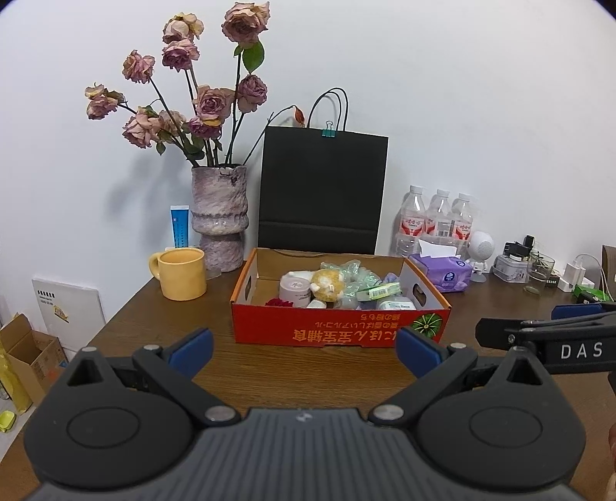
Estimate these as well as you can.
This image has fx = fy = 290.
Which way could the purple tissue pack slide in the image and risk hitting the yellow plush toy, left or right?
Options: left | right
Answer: left
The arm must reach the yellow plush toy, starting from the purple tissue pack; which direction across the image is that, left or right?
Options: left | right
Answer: left
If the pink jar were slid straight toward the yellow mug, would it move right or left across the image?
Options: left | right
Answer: left
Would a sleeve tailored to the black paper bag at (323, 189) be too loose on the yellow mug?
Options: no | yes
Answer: yes
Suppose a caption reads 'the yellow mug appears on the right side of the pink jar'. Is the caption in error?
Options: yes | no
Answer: yes
